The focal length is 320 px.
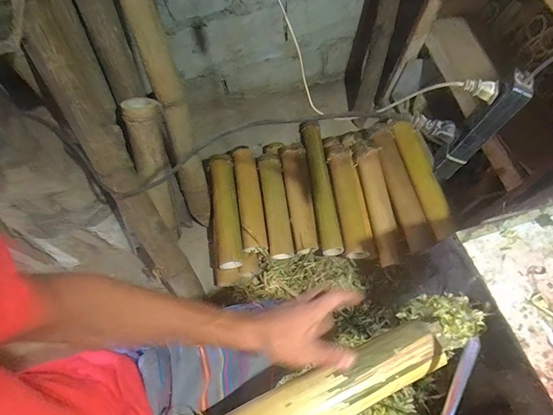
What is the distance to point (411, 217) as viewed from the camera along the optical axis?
0.94 metres

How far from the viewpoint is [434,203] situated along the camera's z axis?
92.5 cm

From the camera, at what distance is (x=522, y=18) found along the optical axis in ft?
2.75

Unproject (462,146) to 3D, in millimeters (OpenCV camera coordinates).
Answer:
(223, -73, 385)

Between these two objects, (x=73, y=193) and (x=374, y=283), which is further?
(x=374, y=283)

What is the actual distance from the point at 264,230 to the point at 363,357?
536 mm

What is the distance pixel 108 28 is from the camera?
613 mm

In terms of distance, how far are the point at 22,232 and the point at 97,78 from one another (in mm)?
415

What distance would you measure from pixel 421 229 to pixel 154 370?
2.559ft

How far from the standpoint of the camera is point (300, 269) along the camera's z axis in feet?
3.08

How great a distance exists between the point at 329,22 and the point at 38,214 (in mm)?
1016

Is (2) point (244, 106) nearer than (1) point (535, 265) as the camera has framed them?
No

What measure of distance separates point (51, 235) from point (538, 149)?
50.29 inches

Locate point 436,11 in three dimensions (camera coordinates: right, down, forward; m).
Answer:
(0.455, -0.559, 0.916)

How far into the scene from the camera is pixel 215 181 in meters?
0.96

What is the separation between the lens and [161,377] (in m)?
0.45

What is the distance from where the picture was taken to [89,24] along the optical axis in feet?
1.99

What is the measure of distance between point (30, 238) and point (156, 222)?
1.025 ft

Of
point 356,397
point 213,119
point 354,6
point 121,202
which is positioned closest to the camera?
point 356,397

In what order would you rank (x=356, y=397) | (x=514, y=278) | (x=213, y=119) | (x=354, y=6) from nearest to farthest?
(x=356, y=397) < (x=514, y=278) < (x=354, y=6) < (x=213, y=119)

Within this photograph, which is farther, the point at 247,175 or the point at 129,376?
the point at 247,175

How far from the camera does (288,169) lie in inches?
39.98

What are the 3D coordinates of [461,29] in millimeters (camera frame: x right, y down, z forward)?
(529, -508, 918)
